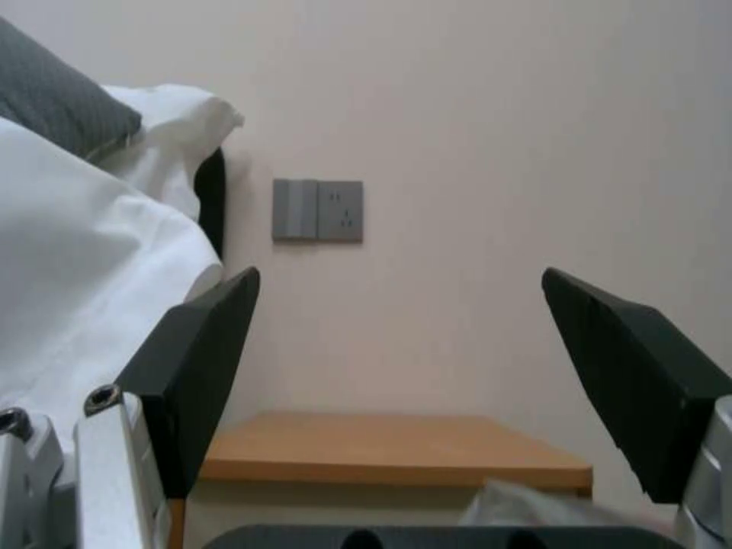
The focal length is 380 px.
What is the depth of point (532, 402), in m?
0.70
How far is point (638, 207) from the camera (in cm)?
74.7
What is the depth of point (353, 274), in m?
0.72
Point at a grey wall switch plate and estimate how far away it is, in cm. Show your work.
Position in the image: (339, 197)
Edges: (318, 211), (362, 211)
Size in pixels = 362 - 318 = 44 px
Actual size ≈ 8.6 cm
Distance from the camera = focal length × actual size / size in pixels = 380 × 8.6 / 44 = 74.3 cm
